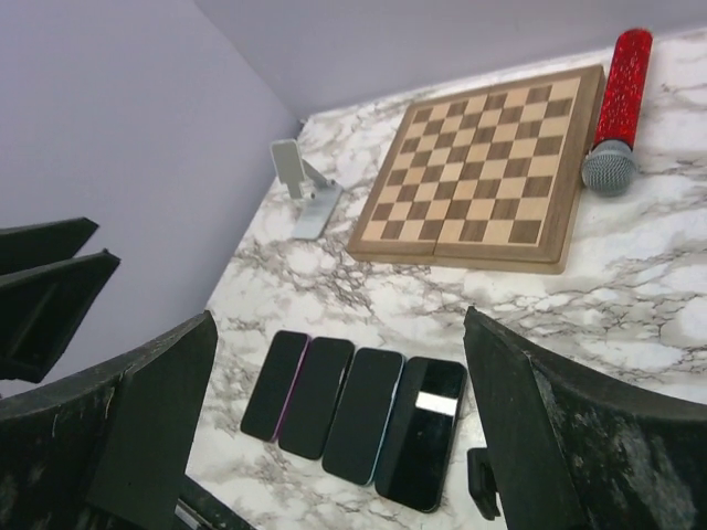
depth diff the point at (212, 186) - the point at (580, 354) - 432 mm.
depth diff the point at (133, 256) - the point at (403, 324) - 199 mm.
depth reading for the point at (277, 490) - 504 mm.
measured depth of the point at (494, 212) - 506 mm.
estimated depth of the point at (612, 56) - 523 mm.
